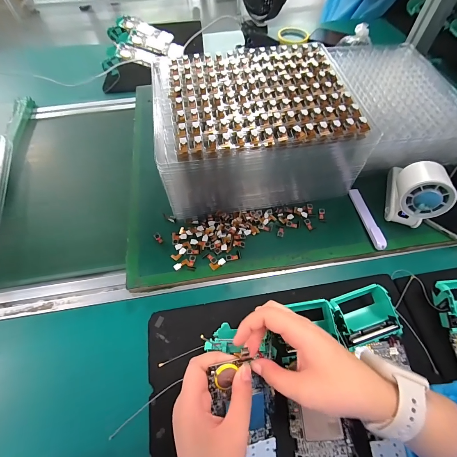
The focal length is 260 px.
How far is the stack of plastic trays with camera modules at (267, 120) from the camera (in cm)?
41.9
